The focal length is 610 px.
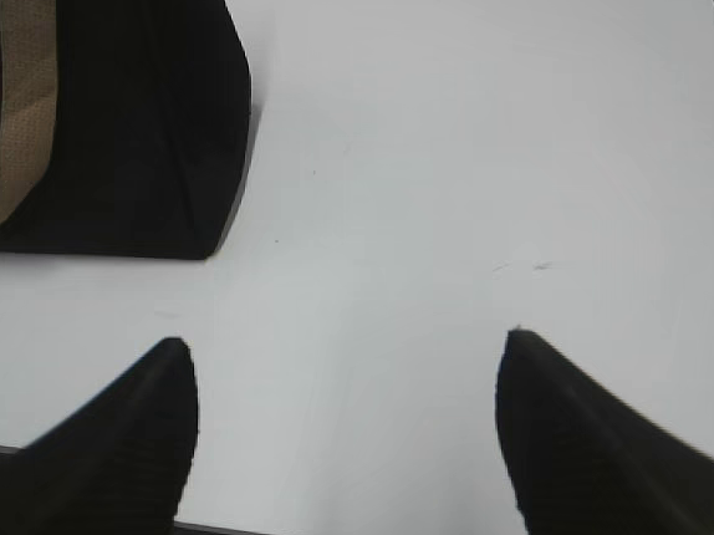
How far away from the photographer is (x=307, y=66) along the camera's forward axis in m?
0.467

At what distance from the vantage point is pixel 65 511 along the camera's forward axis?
0.223ft

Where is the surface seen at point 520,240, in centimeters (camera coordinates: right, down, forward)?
(10.0, -1.6, 37.2)

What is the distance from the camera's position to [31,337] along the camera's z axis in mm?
347

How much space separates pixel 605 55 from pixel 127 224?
14.40 inches

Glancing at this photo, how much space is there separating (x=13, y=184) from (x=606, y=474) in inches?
12.81

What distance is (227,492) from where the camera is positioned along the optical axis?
298mm

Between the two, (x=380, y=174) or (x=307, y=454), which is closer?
(x=307, y=454)

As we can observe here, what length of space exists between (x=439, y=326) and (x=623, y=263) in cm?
11.7

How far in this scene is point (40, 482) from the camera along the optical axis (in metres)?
0.073

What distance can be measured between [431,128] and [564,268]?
13.7 cm

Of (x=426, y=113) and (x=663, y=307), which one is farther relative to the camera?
(x=426, y=113)

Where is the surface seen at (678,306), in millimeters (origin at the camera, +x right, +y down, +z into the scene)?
(179, 22, 343)

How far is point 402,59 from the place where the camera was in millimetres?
469

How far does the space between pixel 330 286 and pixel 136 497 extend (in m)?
0.270

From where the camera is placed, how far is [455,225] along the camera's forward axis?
0.380 m

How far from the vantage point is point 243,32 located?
1.615 feet

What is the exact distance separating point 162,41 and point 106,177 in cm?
8.1

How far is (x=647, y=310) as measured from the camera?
0.342 meters

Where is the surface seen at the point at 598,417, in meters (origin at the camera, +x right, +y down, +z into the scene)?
(0.034, 0.021, 0.087)

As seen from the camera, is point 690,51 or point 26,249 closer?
point 26,249

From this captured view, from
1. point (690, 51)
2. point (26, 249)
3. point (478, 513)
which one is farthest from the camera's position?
point (690, 51)

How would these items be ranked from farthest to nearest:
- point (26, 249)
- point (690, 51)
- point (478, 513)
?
point (690, 51) > point (26, 249) > point (478, 513)
